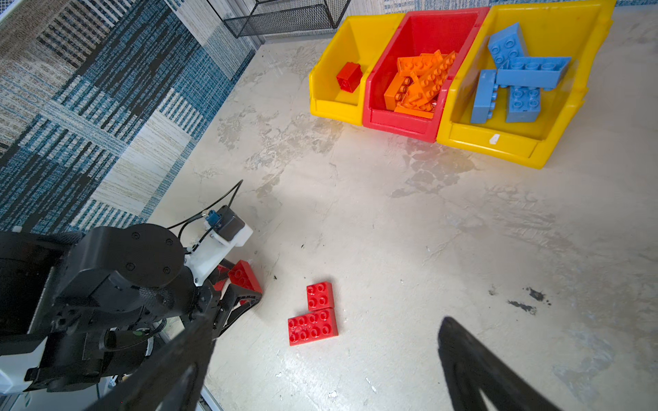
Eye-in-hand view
Prompt: Of right or left, which half of the picture lacks the red bin at (428, 32)?
[A] left
[B] right
Response: A

Prompt: After a pan to centre the yellow bin at (565, 29) that stops halfway, on which side of centre does the yellow bin at (565, 29) remain, left or right?
[A] left
[B] right
Response: B

